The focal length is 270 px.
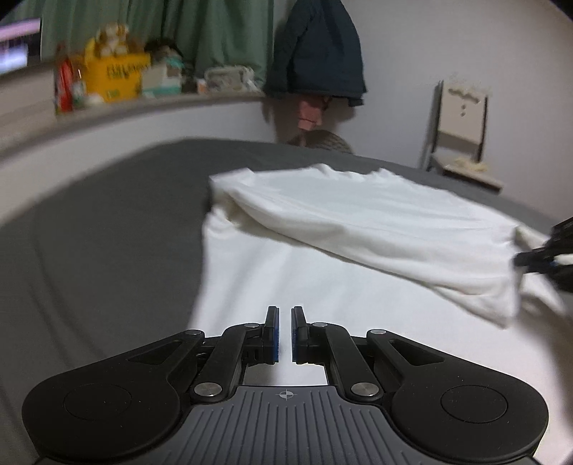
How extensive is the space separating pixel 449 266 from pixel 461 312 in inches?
3.10

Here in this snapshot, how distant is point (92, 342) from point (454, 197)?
60.5cm

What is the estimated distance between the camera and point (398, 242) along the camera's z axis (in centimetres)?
27.3

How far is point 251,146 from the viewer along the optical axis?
683 millimetres

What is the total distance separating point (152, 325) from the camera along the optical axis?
18.0cm

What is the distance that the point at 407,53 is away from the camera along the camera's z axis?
126.6 cm

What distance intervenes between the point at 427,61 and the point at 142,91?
1669 mm

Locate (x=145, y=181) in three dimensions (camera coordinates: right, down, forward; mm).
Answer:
(-263, -125, 438)

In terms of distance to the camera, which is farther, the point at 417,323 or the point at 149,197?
the point at 149,197

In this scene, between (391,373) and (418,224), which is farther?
(418,224)

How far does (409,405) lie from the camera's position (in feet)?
0.175

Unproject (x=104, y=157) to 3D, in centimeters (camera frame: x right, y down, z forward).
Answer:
(-46.6, -23.3, 53.9)

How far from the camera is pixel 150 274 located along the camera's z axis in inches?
9.06

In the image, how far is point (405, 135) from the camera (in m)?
1.557

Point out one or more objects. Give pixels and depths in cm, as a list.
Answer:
- grey bed (90,250): 24.6 cm
- white long-sleeved shirt (287,272): 24.8 cm

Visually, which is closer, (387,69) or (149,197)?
(149,197)

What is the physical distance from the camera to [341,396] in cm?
6.2

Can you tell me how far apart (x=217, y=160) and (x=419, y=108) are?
1528 mm
